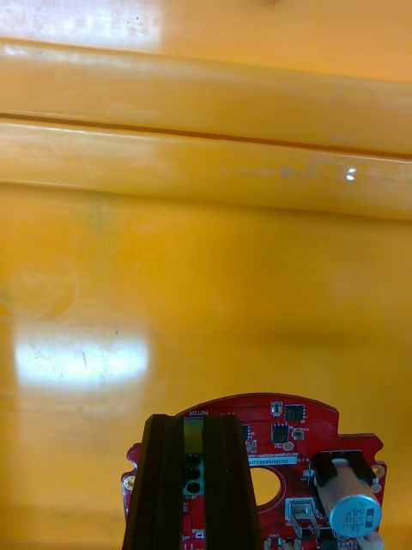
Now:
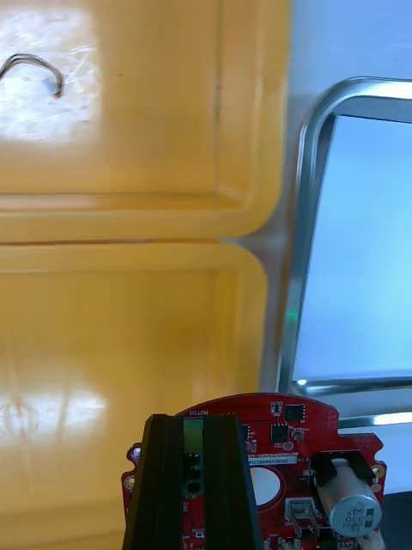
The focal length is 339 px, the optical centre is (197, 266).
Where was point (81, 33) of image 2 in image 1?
out of view
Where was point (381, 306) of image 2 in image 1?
out of view
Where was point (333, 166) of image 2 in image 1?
out of view
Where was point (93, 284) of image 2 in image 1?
[394, 249]
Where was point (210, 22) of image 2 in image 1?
out of view
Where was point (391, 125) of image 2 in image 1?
out of view
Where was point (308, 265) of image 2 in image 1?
out of view
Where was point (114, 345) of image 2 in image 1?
[387, 340]
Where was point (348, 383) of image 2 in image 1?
out of view
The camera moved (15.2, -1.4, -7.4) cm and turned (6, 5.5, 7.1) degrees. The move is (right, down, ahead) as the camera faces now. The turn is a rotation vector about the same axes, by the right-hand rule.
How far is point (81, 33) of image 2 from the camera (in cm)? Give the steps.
In image 1: out of view, so can't triangulate
Estimated depth ≈ 20.0 cm
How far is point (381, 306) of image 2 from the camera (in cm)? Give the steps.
In image 1: out of view, so can't triangulate
Estimated depth ≈ 28.1 cm
